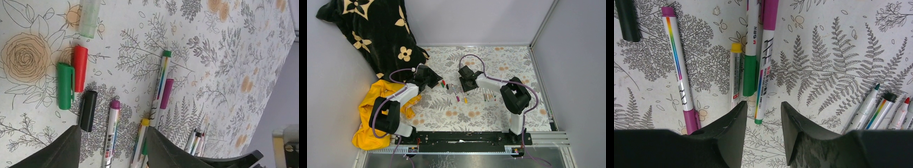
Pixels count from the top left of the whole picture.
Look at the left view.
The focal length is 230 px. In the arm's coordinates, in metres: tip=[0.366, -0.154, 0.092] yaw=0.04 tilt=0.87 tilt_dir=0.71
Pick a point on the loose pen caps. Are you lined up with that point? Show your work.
Loose pen caps: pixel (65, 85)
Spot straight below the gripper: (50, 96)
Error right in the picture ≈ 0.009 m
Error up in the picture ≈ 0.011 m
Picture right, in the arm's axes = (cos(yaw), sin(yaw)) = (cos(0.04), sin(0.04)) = (0.999, 0.040)
Picture up, in the arm's axes = (-sin(yaw), cos(yaw)) = (-0.040, 0.999)
Move = error right · picture right + error up · picture up = 0.009 · (0.999, 0.040) + 0.011 · (-0.040, 0.999) = (0.009, 0.011) m
Target = tip + move = (0.366, -0.154) + (0.009, 0.011) = (0.375, -0.143) m
Length of the move = √(0.009² + 0.011²) = 0.014 m
Lined up (within 0.02 m)? 0.014 < 0.02, so yes
